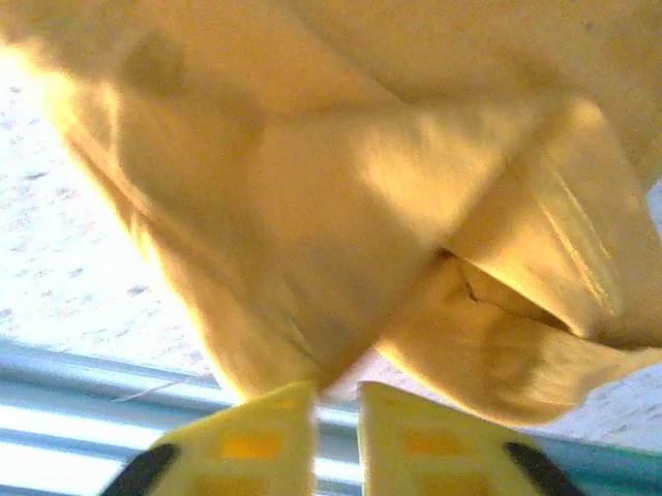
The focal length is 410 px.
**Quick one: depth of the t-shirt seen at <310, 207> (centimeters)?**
11.9 centimeters

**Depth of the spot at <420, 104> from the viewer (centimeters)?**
11.4 centimeters

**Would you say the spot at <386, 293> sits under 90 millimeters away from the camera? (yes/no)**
no

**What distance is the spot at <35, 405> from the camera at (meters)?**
0.166 meters

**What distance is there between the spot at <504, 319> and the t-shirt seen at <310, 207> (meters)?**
0.067 meters

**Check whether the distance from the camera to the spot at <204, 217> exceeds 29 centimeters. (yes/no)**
no

